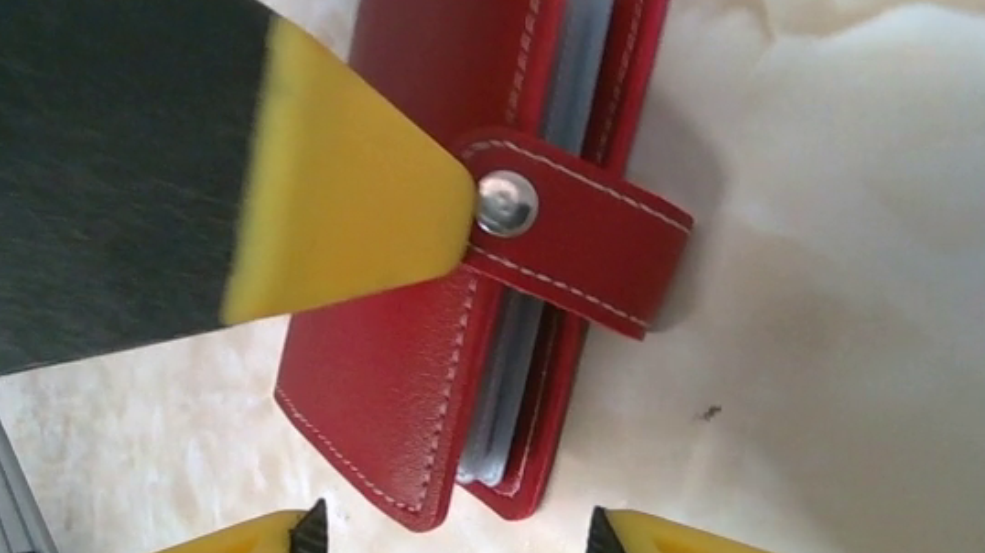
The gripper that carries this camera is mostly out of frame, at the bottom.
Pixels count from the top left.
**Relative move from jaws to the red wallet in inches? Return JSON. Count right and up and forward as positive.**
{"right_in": 0.1, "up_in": 2.4, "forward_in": 2.5}

